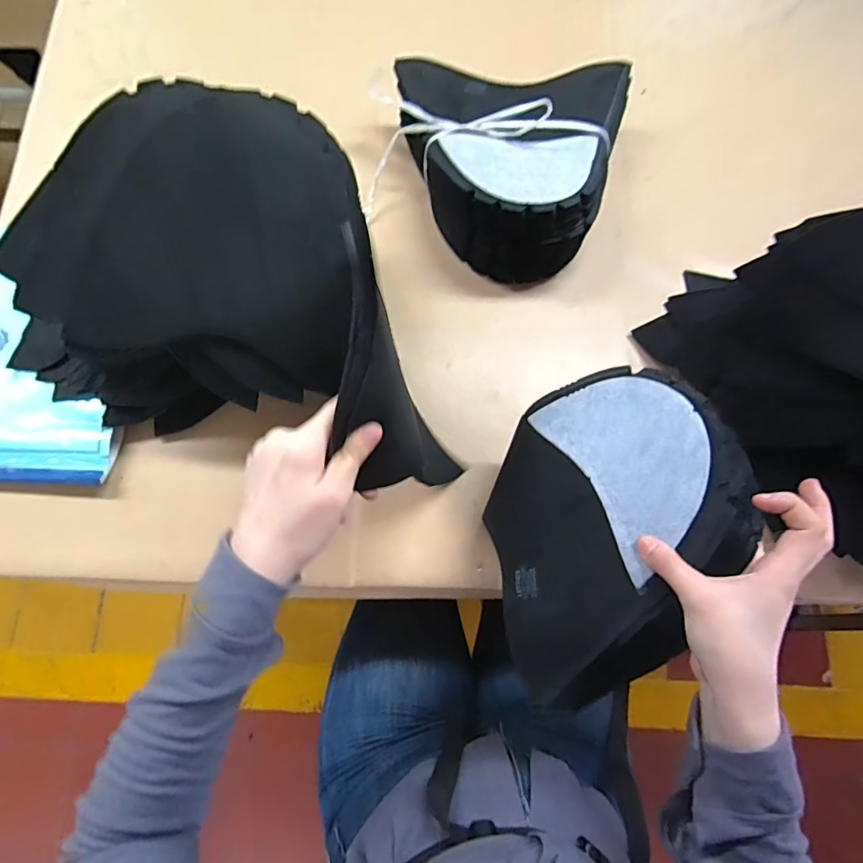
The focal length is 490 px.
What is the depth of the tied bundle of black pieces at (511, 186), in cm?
55.2
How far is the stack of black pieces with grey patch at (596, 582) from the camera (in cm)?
38.1
